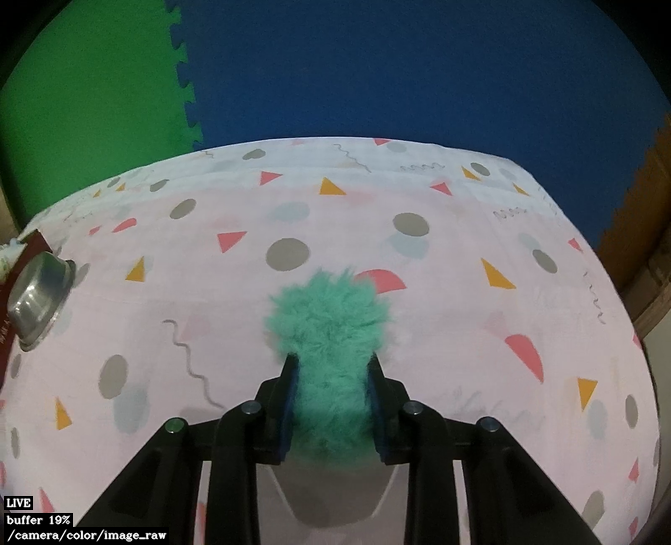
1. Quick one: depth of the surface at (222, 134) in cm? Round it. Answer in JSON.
{"answer_cm": 32}
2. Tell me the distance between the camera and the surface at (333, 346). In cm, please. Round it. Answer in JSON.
{"answer_cm": 11}
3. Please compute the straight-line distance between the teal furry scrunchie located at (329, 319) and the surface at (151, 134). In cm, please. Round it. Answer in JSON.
{"answer_cm": 45}
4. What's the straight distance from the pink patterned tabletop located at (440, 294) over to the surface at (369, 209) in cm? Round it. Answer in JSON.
{"answer_cm": 10}
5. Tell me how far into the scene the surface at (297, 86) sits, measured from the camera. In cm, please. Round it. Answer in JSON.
{"answer_cm": 27}
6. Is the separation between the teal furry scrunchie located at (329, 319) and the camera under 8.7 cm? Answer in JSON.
{"answer": false}
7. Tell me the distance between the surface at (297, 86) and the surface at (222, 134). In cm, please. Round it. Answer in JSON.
{"answer_cm": 14}
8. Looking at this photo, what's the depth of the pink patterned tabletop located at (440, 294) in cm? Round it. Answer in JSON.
{"answer_cm": 16}
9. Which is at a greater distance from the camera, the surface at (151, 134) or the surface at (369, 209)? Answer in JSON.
{"answer": "surface at (151, 134)"}
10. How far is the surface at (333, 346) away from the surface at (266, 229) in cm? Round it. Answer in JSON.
{"answer_cm": 13}
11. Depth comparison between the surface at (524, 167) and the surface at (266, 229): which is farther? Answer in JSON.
{"answer": "surface at (524, 167)"}
